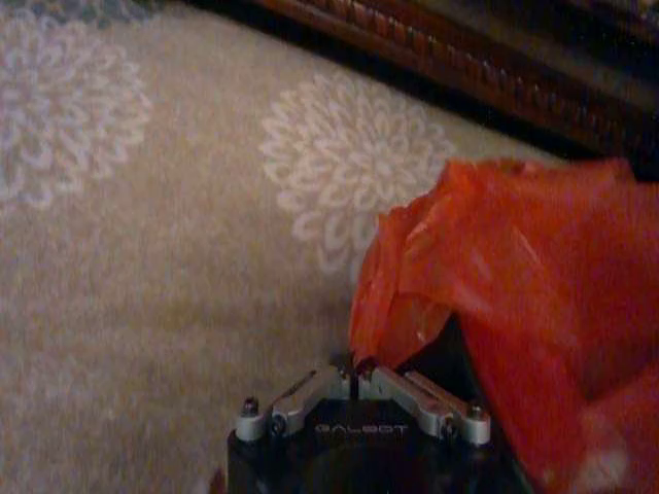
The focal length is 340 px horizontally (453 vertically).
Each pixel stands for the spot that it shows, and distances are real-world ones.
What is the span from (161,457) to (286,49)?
0.620 metres

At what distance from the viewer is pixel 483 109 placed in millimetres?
851

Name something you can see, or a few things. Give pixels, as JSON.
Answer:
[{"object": "garbage bag", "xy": [515, 288]}]

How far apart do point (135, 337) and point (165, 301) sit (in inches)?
1.67

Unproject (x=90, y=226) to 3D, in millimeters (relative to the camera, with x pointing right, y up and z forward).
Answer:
(-293, 21, 398)

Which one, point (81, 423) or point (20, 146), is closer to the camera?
point (81, 423)

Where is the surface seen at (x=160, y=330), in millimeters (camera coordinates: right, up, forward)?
(-192, -67, 368)

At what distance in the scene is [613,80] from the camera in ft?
2.211

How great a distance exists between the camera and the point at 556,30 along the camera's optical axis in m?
0.625

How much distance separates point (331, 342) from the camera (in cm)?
42.7

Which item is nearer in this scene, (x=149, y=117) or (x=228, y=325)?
(x=228, y=325)

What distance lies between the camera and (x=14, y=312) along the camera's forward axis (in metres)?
0.333

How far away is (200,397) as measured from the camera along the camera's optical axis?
34.9 centimetres

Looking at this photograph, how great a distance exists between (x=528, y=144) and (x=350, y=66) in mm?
475

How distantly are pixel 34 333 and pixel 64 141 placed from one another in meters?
0.214

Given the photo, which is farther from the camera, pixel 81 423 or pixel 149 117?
pixel 149 117

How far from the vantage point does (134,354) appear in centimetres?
34.9

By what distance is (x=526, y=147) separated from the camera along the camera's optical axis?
83.1 cm
